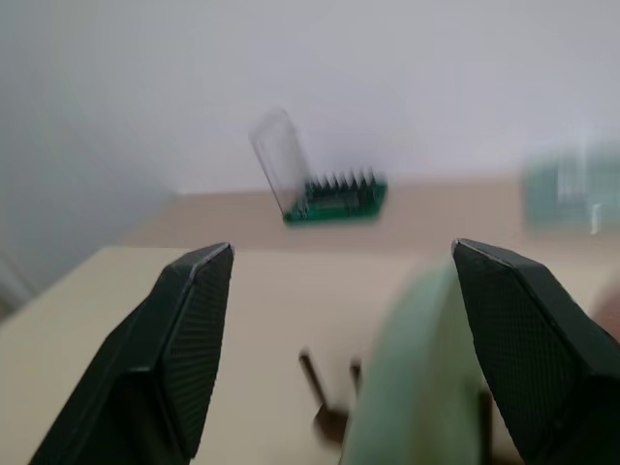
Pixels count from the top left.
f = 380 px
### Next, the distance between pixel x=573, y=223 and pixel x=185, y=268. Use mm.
~479 millimeters

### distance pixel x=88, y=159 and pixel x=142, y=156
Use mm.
Around 163 millimeters, point to point.

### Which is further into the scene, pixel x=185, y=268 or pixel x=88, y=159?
That would be pixel x=88, y=159.

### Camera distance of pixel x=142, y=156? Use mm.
Looks like 815 millimeters.

